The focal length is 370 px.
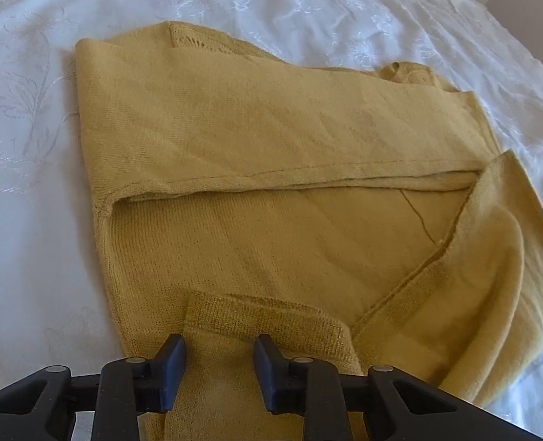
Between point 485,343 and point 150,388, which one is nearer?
point 150,388

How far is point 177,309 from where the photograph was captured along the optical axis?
0.158m

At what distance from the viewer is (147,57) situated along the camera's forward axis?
9.29 inches

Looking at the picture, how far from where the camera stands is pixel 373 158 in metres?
0.254

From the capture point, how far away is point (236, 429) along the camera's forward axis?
0.424 feet

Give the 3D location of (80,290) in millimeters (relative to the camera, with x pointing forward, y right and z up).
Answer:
(147, -86, -31)

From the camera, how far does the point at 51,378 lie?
0.076 metres

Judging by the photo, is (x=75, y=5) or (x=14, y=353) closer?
(x=14, y=353)

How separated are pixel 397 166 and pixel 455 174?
0.074 m

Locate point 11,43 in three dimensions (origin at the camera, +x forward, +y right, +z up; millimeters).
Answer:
(208, -196, 150)

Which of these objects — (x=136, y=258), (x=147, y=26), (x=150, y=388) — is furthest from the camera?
(x=147, y=26)

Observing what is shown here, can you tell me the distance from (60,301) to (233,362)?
0.271ft

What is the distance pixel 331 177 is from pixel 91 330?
0.166m

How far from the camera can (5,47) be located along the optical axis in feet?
0.670

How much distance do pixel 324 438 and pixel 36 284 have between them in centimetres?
14.2

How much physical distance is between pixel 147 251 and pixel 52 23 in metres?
0.230

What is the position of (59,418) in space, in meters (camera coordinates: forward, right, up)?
(0.065, -0.048, -0.046)

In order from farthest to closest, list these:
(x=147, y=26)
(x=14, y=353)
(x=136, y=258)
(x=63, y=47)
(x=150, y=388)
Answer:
(x=147, y=26) > (x=63, y=47) > (x=136, y=258) > (x=14, y=353) > (x=150, y=388)

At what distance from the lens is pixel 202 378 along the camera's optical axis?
13.4 centimetres

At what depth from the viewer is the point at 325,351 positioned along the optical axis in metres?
0.134

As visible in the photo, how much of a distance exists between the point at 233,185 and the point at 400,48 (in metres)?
0.341

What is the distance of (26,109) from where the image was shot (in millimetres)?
184

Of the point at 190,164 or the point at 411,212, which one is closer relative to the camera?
the point at 190,164
